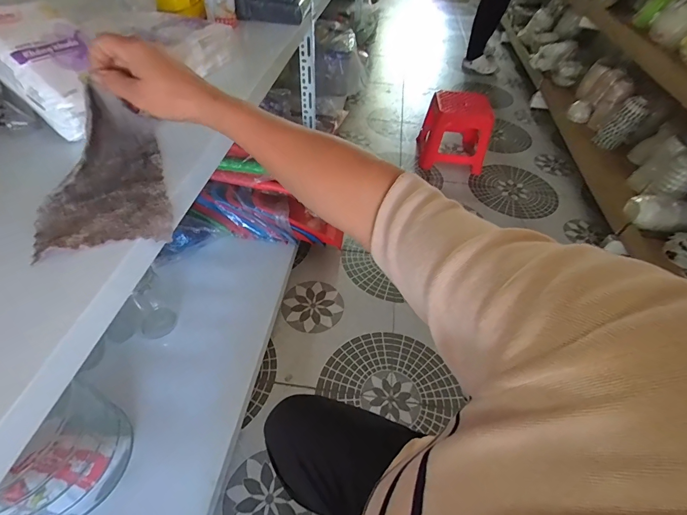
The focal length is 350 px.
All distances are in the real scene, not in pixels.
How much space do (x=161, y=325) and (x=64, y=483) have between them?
362mm

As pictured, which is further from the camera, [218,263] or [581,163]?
[581,163]

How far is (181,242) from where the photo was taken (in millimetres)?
968

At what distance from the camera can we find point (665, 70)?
1210 millimetres

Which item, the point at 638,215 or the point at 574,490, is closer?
the point at 574,490

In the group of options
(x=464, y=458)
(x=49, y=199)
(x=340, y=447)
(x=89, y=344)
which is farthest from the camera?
(x=340, y=447)

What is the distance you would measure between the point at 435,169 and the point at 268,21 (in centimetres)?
96.0

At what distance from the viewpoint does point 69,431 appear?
607 mm

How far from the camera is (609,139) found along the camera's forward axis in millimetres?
1606

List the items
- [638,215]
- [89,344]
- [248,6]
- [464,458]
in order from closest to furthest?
[464,458] < [89,344] < [248,6] < [638,215]

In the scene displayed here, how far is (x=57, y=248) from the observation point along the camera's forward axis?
31.6 centimetres

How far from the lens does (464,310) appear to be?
0.242 metres

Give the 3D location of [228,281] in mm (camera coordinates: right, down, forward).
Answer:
(-344, 73, 1055)

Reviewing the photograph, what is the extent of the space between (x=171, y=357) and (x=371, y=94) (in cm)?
173.7

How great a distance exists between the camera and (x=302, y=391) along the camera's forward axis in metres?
0.904

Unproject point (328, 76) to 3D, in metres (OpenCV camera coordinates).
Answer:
(-0.075, -0.908, 1.770)

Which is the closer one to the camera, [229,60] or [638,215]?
[229,60]

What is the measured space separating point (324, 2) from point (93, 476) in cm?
145.4

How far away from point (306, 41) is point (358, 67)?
0.900m

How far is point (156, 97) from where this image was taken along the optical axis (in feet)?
1.117

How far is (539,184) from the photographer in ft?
5.213

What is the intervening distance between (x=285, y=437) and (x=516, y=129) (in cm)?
200.9

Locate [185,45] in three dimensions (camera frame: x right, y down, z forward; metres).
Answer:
(-0.245, -0.328, 0.546)
